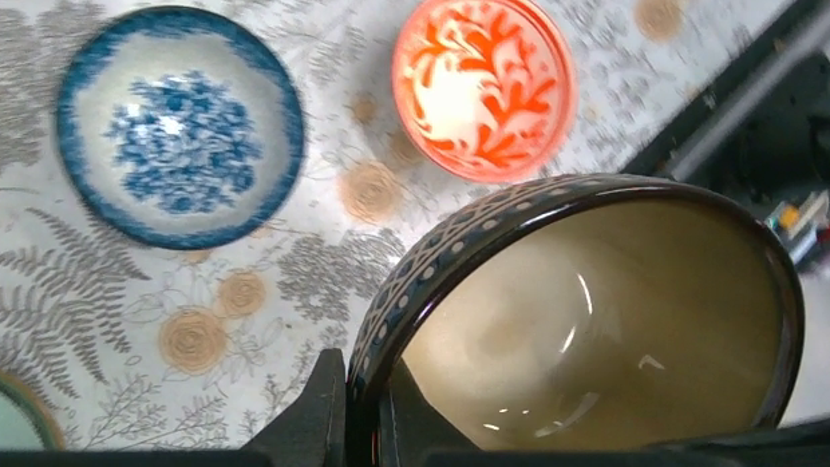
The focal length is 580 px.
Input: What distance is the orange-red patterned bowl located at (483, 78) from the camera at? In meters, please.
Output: roughly 0.378 meters
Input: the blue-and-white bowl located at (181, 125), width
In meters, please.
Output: roughly 0.117 meters
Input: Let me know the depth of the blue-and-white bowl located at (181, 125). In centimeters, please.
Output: roughly 32.5 centimeters
